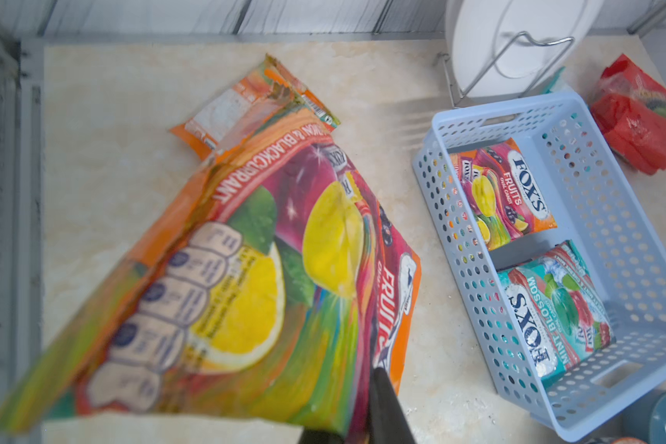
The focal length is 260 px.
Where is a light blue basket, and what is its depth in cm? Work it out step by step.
Location: (641, 283)
Opposite edges: (463, 300), (639, 204)
Size in the image = √((639 - 463)² + (300 - 204)²) = 200 px
Real size ≈ 26.0 cm
Depth = focal length × real size / size in the image = 260 × 26.0 / 200 = 33.8 cm
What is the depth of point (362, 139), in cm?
36.7
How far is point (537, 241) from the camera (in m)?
0.380
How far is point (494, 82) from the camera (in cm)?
34.7
